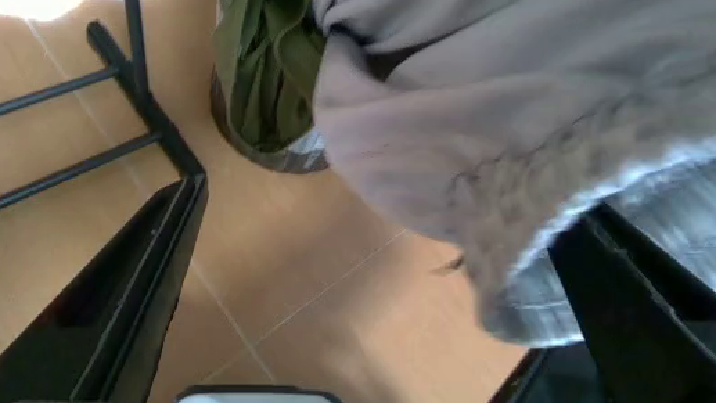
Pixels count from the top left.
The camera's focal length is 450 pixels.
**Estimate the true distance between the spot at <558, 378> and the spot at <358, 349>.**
about 50.8 cm

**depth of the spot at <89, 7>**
about 89.4 cm

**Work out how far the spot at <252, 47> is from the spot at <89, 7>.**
about 65.8 cm

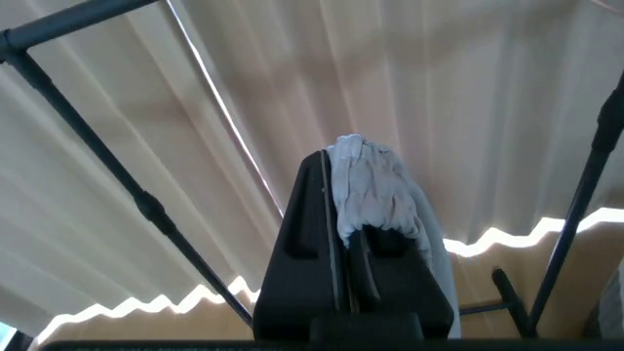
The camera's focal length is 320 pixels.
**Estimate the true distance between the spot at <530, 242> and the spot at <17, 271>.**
about 189.9 cm

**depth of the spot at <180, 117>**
about 80.8 cm

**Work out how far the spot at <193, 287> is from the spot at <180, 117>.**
about 84.1 cm

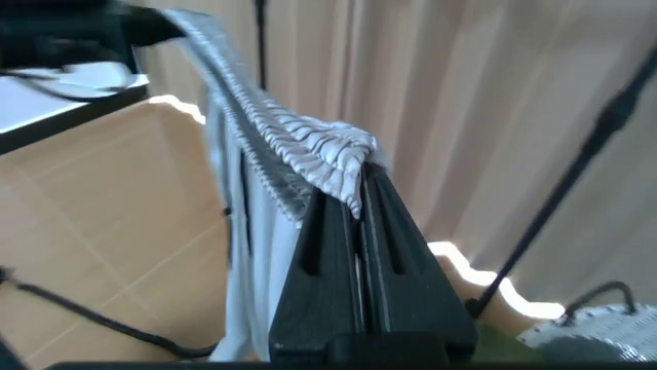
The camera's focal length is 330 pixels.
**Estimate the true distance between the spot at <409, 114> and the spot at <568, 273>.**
about 66.1 cm

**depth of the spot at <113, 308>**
about 103.0 cm

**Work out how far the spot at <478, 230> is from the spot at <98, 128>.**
about 186.9 cm

